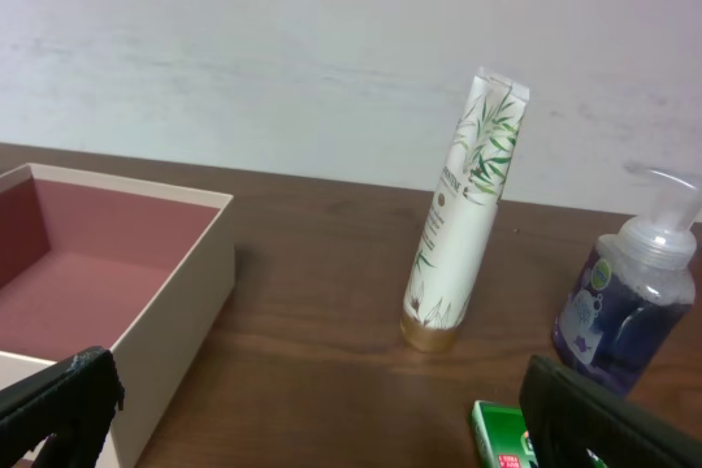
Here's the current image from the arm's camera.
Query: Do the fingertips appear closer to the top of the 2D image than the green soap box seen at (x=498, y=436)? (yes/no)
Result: yes
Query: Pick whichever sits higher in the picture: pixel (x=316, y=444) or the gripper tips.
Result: the gripper tips
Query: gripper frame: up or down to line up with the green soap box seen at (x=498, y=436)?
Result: down
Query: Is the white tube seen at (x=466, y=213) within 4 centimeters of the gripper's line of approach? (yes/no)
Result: no
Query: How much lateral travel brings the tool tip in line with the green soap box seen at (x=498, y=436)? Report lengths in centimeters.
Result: right by 10.9 centimeters
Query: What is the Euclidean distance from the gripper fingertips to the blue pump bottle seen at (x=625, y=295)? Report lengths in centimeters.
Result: approx. 28.5 centimeters
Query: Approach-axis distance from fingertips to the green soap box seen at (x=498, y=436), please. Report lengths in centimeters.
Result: approx. 10.5 centimeters
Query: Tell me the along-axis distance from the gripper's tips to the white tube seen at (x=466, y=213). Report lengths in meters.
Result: approx. 0.182 meters
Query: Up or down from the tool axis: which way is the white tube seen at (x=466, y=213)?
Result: down
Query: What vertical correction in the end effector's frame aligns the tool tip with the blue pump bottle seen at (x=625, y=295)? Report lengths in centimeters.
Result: down by 8.6 centimeters
